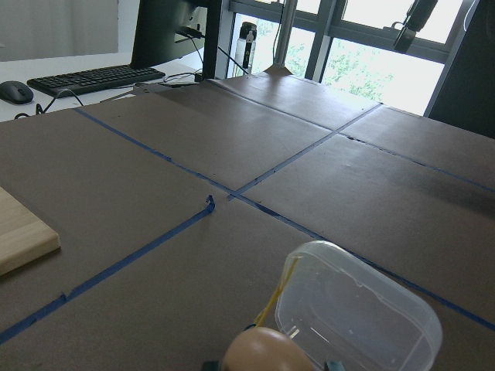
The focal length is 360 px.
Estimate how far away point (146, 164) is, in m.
0.565
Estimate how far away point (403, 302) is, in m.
0.205
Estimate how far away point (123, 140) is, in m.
0.623
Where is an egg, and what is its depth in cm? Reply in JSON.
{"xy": [260, 348], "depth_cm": 16.4}
